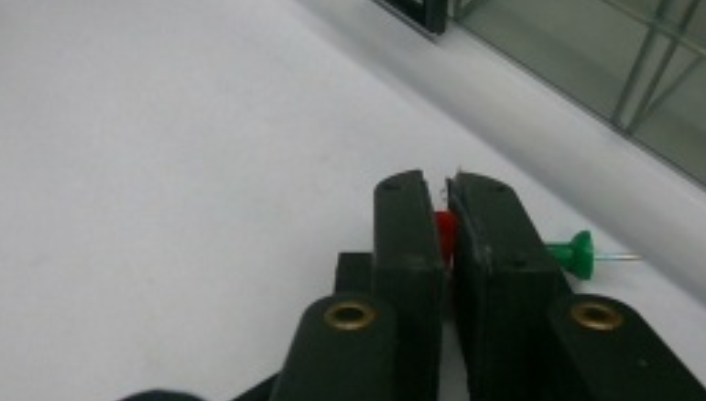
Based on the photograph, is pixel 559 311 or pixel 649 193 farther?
pixel 649 193

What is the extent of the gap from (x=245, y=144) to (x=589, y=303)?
0.09 metres

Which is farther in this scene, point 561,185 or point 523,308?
point 561,185

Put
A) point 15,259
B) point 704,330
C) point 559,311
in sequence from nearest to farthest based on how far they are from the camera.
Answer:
point 559,311, point 704,330, point 15,259

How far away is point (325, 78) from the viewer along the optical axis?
0.459ft

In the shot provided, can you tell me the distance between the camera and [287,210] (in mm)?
123

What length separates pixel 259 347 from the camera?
109 mm

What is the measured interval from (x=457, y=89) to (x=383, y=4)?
3.3cm

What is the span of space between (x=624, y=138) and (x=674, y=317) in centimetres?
3.9

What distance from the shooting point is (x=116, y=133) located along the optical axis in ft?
0.45

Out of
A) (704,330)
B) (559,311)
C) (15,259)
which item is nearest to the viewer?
(559,311)

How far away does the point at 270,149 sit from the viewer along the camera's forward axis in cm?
13.1

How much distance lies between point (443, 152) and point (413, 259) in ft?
0.19

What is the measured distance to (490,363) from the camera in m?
0.07

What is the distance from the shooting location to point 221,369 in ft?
0.35

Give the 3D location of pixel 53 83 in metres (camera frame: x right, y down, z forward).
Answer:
(-0.072, -0.028, 0.147)

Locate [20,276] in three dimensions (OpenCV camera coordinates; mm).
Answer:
(-65, 15, 121)

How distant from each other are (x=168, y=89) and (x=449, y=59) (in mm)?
66

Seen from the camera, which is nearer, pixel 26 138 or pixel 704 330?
pixel 704 330

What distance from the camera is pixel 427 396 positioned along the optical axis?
0.07 m

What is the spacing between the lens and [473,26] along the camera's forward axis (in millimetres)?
137

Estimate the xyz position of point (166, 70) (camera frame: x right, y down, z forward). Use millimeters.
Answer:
(-45, -31, 145)

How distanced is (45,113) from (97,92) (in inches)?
0.49
